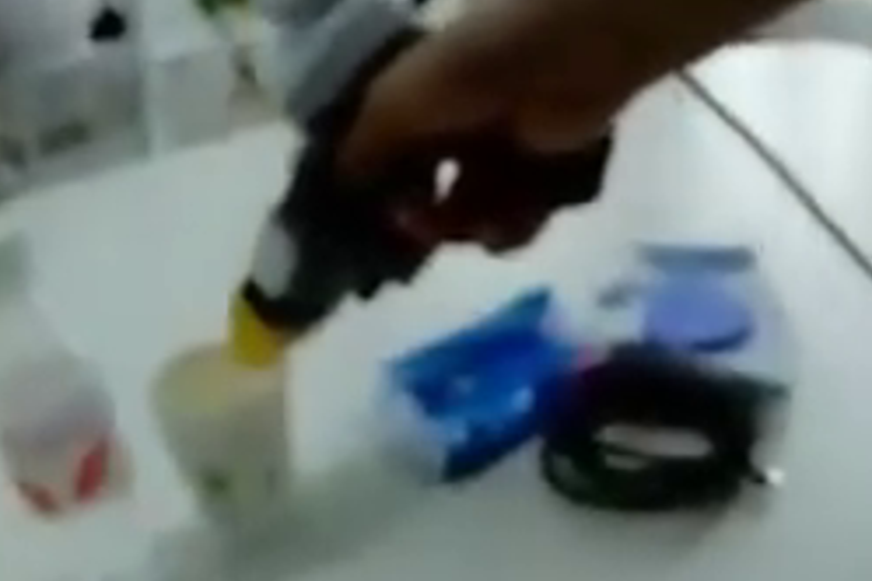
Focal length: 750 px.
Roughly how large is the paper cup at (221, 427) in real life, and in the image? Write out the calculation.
Physical size ≈ 8.9 cm
Edges: (215, 346), (229, 528)
Size in pixels = √((229 − 215)² + (528 − 346)²) = 183 px
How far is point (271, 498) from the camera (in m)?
0.350
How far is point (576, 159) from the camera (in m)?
0.263
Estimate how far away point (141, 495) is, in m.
0.376
